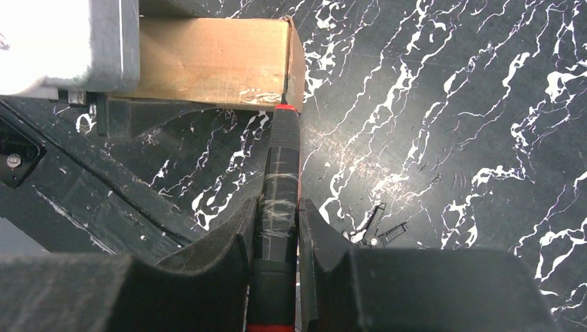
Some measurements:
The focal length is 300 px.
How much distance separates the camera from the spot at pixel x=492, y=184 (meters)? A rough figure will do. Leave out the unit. 0.37
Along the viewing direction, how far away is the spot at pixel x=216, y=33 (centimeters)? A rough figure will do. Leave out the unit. 21
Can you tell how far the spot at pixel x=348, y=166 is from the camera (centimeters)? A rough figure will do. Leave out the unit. 39
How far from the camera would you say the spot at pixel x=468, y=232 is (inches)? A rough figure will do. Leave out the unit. 15
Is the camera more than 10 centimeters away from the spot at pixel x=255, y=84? yes
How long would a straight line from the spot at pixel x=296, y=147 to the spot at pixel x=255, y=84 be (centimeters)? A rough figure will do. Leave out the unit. 8
